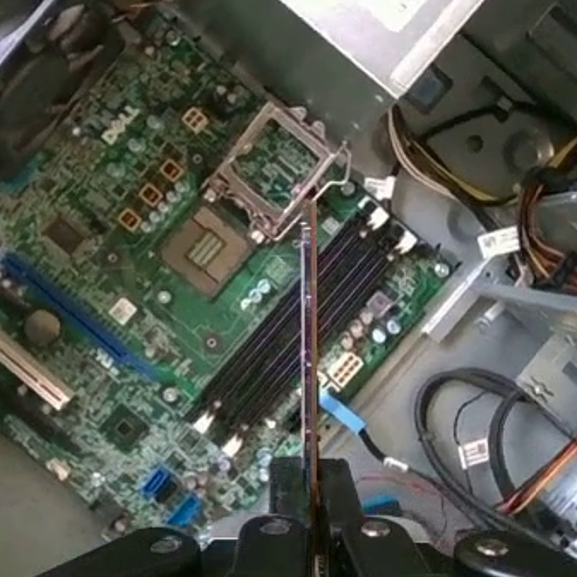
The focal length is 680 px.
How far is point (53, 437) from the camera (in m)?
0.388
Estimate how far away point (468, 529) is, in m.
0.388
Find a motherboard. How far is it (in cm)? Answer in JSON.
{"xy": [108, 305], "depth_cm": 39.1}
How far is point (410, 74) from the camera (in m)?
0.246
